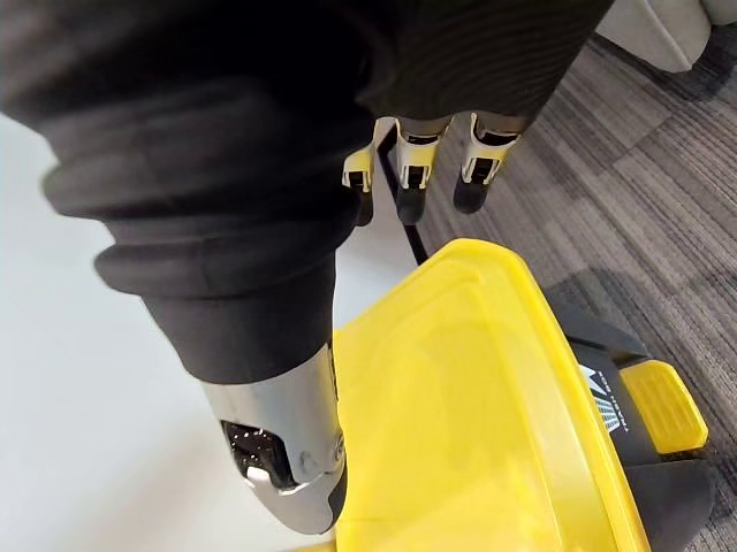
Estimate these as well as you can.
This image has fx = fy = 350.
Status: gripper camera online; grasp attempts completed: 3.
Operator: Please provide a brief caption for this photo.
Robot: A robotic hand with dark coverings and metallic fingertips is positioned above a yellow and black object.
Operator: Depth estimate for the spot at (92, 208), please.
Robot: 4.7 centimetres
Operator: From where this photo was taken, how far away is the spot at pixel (460, 403)?
Robot: 32.4 centimetres
Operator: Is it the spot at (567, 409) or the spot at (318, 366) that's farther from the camera?
Robot: the spot at (567, 409)
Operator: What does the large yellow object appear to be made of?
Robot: It appears to be made of smooth plastic.
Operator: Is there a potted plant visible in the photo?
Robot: No, there is not.
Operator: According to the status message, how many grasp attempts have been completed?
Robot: 3 grasp attempts
